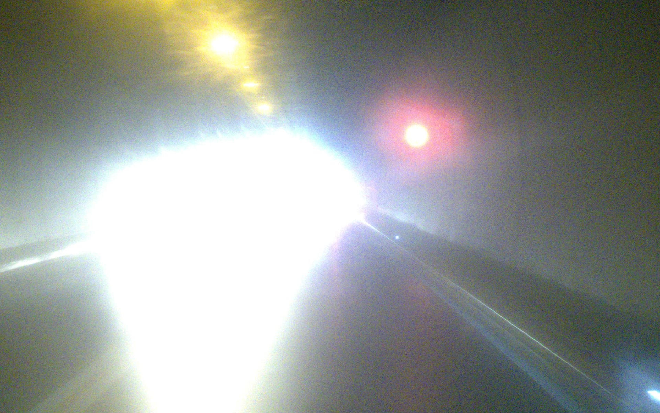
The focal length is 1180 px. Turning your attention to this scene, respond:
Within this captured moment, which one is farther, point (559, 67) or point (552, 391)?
point (559, 67)

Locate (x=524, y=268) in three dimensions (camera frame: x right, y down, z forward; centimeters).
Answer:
(311, 104, 1869)

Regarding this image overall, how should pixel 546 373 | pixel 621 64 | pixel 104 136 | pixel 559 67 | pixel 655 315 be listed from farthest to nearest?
1. pixel 104 136
2. pixel 559 67
3. pixel 621 64
4. pixel 655 315
5. pixel 546 373

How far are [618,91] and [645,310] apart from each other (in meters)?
3.06

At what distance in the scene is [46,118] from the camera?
94.6 feet

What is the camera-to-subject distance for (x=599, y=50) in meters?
14.5

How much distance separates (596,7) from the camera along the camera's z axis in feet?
46.3

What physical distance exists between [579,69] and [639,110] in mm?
2866

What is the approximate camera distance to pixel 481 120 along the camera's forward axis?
26.2 m

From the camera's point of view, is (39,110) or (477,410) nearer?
(477,410)

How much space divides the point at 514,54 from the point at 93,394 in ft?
42.2

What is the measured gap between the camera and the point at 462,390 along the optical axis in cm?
888

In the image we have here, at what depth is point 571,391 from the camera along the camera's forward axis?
874cm

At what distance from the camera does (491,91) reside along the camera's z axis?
78.3 feet

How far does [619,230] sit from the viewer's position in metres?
14.0

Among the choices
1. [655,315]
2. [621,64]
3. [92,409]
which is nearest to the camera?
[92,409]

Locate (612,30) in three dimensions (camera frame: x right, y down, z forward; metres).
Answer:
(3.30, -1.98, 13.66)

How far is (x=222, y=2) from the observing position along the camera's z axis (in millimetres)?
22000

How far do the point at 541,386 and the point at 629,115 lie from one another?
538cm

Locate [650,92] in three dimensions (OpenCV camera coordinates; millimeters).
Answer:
(3444, -1165, 12552)

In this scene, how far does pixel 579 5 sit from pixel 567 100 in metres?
2.23

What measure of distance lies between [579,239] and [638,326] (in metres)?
4.34

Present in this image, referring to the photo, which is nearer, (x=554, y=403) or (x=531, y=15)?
(x=554, y=403)
